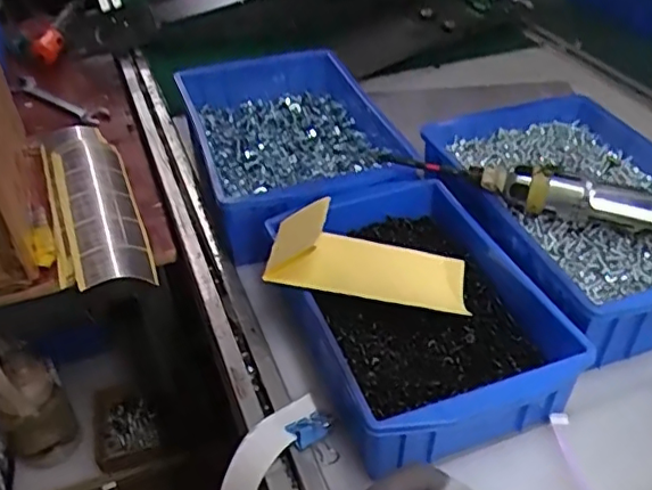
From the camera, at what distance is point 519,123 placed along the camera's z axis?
681 mm

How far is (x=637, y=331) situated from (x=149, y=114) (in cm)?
63.5

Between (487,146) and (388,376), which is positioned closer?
(388,376)

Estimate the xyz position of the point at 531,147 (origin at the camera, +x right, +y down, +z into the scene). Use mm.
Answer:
(214, -101, 672)

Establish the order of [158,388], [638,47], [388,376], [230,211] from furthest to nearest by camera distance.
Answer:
[158,388]
[638,47]
[230,211]
[388,376]

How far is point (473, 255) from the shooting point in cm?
56.1

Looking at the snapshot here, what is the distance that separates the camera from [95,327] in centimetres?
108.2

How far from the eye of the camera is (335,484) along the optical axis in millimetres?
471

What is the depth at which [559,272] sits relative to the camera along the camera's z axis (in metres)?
0.513

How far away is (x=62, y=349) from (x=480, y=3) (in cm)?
88.9

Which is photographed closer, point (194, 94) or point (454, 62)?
point (194, 94)

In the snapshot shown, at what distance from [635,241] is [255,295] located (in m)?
0.336

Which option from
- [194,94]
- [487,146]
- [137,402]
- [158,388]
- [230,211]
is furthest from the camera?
[158,388]

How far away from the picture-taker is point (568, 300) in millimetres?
494

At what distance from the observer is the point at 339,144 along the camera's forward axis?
721mm

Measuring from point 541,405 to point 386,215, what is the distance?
0.220 meters

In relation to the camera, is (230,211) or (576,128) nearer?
(230,211)

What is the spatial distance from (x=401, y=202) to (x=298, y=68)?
28.8 centimetres

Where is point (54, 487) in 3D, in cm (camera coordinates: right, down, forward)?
(-41.9, 37.2, 99.4)

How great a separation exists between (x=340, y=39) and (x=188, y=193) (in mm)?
381

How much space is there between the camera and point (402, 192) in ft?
1.989

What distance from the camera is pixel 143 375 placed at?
3.973ft

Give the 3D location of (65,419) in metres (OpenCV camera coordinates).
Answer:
(-0.410, 0.275, 1.017)
